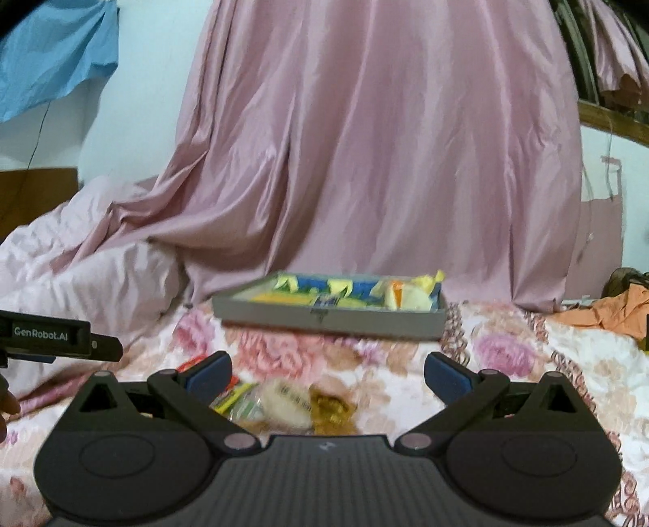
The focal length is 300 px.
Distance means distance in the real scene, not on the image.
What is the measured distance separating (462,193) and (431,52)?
352mm

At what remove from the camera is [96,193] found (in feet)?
2.248

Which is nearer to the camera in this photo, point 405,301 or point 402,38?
point 405,301

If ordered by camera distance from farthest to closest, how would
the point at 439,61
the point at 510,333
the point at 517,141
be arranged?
the point at 517,141
the point at 439,61
the point at 510,333

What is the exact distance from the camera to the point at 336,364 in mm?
416

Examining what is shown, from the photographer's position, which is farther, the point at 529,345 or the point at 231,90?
the point at 231,90

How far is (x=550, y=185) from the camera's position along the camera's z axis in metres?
0.538

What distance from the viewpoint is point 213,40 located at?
0.569 meters

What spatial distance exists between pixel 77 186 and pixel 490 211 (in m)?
1.659

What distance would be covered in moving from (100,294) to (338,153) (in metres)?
0.620

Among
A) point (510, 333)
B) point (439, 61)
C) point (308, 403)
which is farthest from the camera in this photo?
point (439, 61)

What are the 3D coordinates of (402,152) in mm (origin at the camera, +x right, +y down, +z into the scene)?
(167, -290, 621)

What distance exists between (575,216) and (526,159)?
0.615 ft

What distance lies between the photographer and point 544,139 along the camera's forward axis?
51.9 cm

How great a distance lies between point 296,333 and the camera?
435 mm

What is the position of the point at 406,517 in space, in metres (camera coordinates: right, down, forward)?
(0.012, 0.037, 0.035)

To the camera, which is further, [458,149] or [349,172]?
[349,172]

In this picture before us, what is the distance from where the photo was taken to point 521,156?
23.42 inches

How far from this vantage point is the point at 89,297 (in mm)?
370

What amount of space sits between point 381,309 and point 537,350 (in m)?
0.227

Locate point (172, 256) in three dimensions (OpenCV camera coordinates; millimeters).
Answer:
(-319, -52, 558)

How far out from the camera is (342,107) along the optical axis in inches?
26.62

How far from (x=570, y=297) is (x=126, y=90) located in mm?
1829
